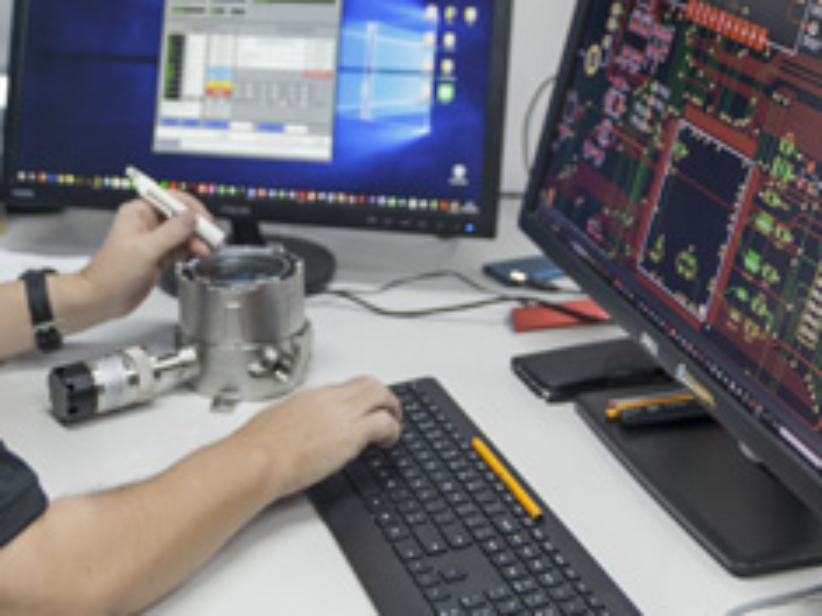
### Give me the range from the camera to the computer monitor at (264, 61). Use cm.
About 218.7 centimetres.

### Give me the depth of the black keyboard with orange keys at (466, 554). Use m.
Close to 1.645 metres.

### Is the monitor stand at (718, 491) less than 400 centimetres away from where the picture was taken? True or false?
True

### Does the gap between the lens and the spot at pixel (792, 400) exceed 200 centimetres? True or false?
False

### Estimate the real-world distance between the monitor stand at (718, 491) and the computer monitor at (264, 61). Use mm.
Just about 706 millimetres.

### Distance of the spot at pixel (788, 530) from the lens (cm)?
That's 167.2 centimetres.

